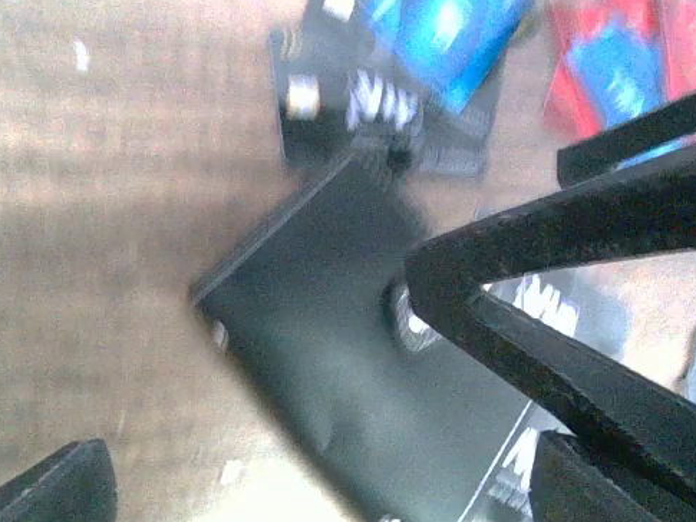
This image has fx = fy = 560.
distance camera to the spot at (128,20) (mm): 172
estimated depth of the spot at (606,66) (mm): 268
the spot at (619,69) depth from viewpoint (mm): 272
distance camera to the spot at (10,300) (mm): 142
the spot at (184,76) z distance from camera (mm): 177
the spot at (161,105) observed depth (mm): 171
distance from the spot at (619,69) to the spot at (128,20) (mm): 222
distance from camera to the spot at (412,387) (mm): 170
